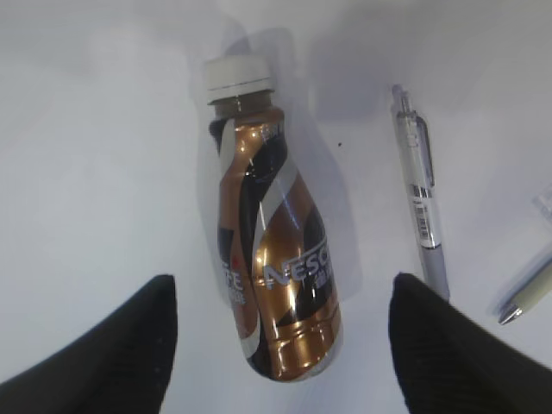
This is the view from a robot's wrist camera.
How far off is the point at <140, 45> from whoever took this picture? Report lengths in centimeters.
21.7
Say the depth of the point at <248, 321>. Report lengths in centimeters.
21.5
How far away does the point at <118, 40> sit from the point where this was shot? Report lengths in centimeters.
21.5
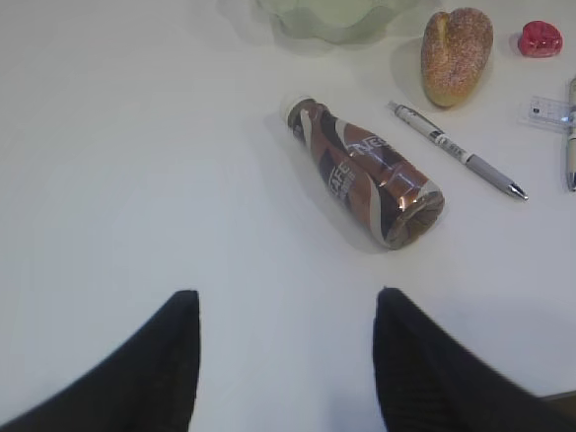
How far off is the point at <207, 78> from whoever took this picture? Report lengths in centimeters.
49.7
Say the depth of the point at <294, 308>. Report lengths in centimeters.
35.0
How far away does the point at <24, 131> sit from the point where this was shot? Report lengths in centimeters.
46.2
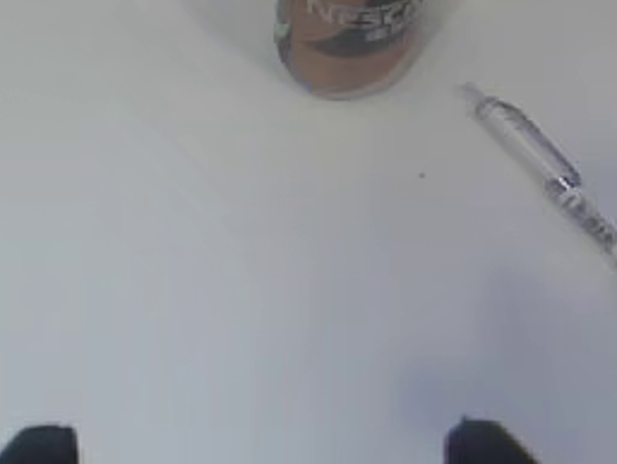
How far off is the point at <3, 383> from whoever took this picture? Report lengths in centimeters.
42.6
Say the depth of the point at <428, 263>. Report lengths in centimeters.
45.6
How far away does the point at <42, 325> sit from the point where this was shot? Report lengths in centimeters.
43.6
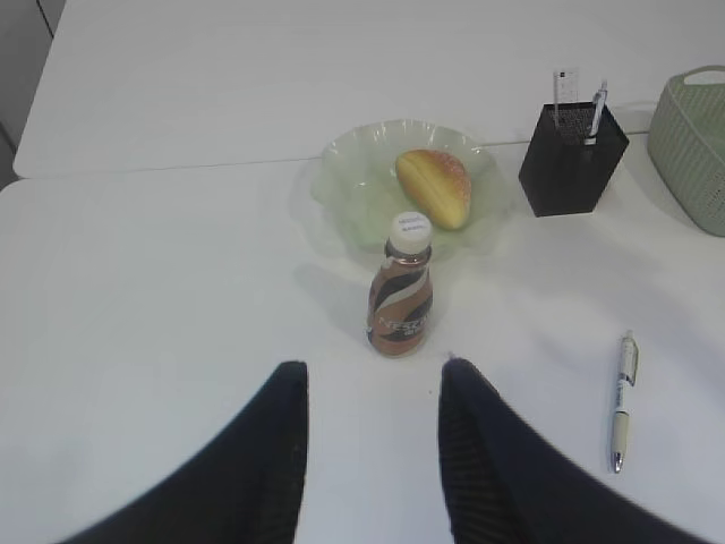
How far off is the point at <58, 443> from whoever took this picture? Report lengths in centimeters.
47.3
Say the depth of the point at <391, 23>. Report lengths in centimeters.
91.4
How far away does the point at <682, 492> sit from the point where this was shot? Report lengths in centimeters.
46.2
